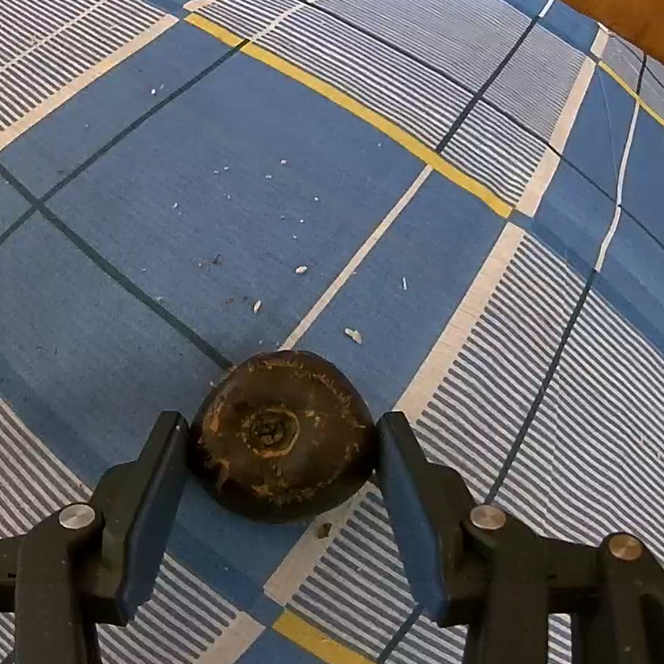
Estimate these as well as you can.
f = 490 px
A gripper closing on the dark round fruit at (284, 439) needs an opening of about 4 cm.
